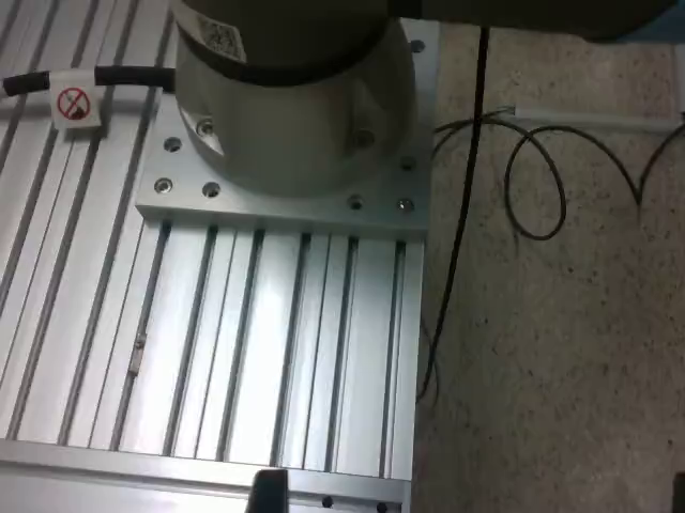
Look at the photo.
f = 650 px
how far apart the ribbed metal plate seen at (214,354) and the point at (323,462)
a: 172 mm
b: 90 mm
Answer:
b
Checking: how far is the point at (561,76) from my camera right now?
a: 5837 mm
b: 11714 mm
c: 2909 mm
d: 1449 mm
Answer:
d
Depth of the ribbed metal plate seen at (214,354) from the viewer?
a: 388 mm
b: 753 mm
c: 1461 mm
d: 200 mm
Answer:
a
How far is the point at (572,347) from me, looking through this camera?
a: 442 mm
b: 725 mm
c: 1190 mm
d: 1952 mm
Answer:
c
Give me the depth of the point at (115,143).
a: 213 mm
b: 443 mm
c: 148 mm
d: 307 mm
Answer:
b
